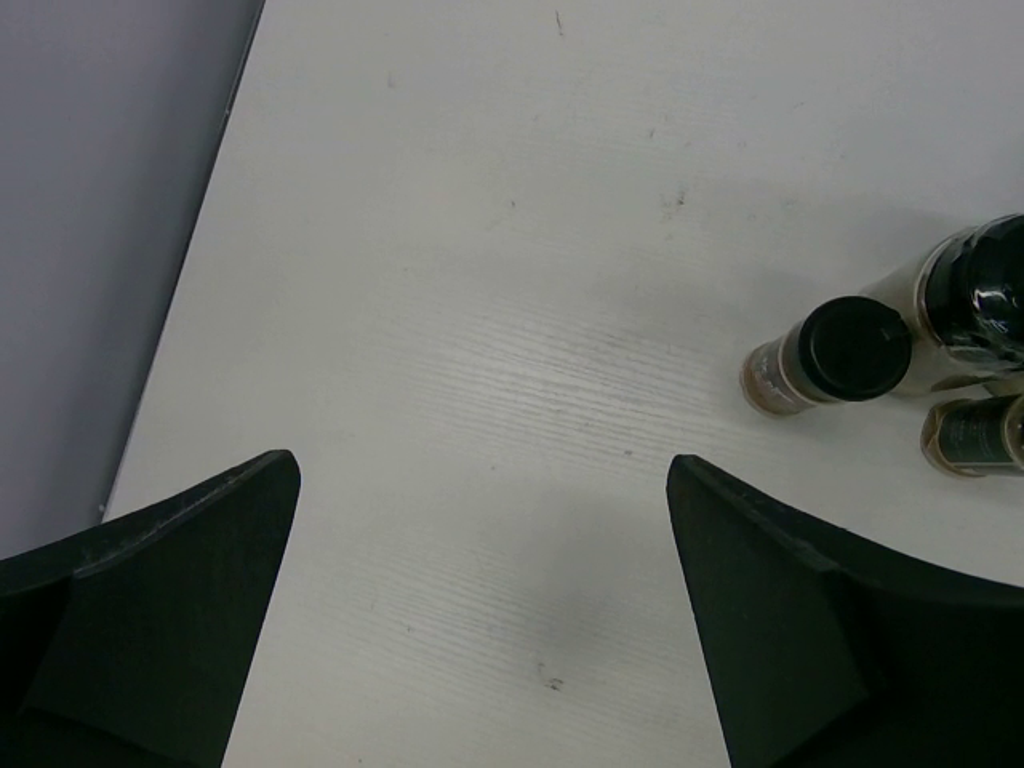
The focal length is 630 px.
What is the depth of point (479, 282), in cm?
36.4
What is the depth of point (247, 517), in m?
0.119
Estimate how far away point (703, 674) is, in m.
0.324
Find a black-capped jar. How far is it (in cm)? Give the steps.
Position in the image: (848, 352)
Edge pixels: (816, 308), (834, 401)
Apparent span = √((834 − 816)² + (401 − 308)²) = 95 px
Actual span ≈ 3.6 cm
Distance = focal length × actual span / apparent span = 630 × 3.6 / 95 = 23.9 cm
